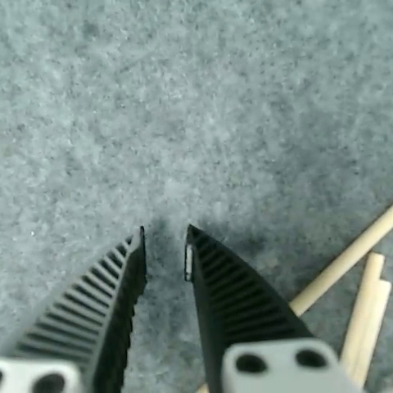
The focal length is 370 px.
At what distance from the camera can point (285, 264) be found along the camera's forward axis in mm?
146

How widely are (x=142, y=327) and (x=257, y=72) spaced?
105mm

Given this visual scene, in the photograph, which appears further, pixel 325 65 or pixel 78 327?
pixel 325 65

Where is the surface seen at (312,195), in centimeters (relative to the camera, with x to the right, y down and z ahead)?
(4.4, 0.0, 14.6)

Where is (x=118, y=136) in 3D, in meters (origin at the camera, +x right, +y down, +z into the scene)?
(-0.029, -0.022, 0.136)

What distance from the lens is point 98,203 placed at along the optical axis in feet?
0.452

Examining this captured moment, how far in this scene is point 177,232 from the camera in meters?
0.141

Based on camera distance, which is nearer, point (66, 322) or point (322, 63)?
point (66, 322)

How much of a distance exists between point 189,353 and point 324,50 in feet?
0.413

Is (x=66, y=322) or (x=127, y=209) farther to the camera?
(x=127, y=209)

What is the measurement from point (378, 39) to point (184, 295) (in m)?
0.121

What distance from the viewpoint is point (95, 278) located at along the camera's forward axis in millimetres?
99

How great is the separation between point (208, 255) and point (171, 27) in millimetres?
84

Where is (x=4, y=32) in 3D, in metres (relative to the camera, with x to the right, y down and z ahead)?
(-0.068, -0.058, 0.128)

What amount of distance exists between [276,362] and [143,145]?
0.091 m

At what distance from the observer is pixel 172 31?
0.135 metres

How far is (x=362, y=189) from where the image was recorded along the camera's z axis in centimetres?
14.8

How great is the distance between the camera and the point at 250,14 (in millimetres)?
138

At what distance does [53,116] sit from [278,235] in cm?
9.5

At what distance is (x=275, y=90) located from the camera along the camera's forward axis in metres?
0.141

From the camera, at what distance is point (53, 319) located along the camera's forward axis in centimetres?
8.6
